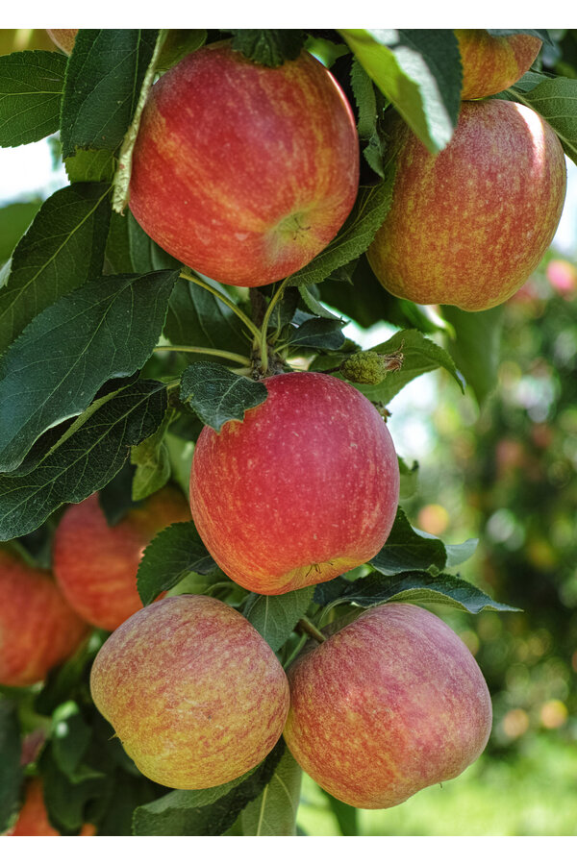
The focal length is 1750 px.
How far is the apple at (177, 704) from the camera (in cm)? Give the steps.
Endpoints: (139, 610), (245, 773)
Real size ≈ 6.7 cm
Size in pixels = √((245 − 139)² + (773 − 610)²) = 194 px
Distance = focal length × real size / size in pixels = 1750 × 6.7 / 194 = 60.4 cm
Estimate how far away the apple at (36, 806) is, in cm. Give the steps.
Endpoints: (7, 832), (96, 832)
Real size ≈ 4.5 cm
Size in pixels = 96 − 7 = 89 px
Distance = focal length × real size / size in pixels = 1750 × 4.5 / 89 = 88.5 cm
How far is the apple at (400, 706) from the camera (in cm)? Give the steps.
Endpoints: (300, 767), (472, 654)
Real size ≈ 7.2 cm
Size in pixels = √((472 − 300)² + (767 − 654)²) = 206 px
Distance = focal length × real size / size in pixels = 1750 × 7.2 / 206 = 61.2 cm
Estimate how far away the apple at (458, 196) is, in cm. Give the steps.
Endpoints: (498, 98), (427, 305)
Real size ≈ 7.7 cm
Size in pixels = √((498 − 427)² + (305 − 98)²) = 219 px
Distance = focal length × real size / size in pixels = 1750 × 7.7 / 219 = 61.5 cm
